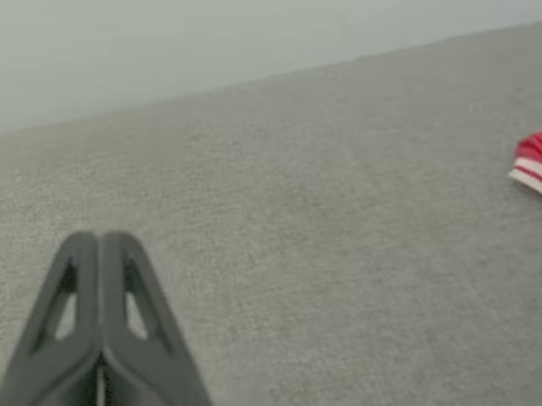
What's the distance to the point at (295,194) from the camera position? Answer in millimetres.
~347 millimetres.
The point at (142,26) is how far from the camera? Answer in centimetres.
~63.9 centimetres.
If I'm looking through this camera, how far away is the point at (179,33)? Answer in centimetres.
~64.9 centimetres.
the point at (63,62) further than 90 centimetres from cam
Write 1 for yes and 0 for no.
0
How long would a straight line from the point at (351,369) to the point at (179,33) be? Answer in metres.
~0.469 metres.
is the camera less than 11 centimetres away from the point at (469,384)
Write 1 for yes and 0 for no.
0
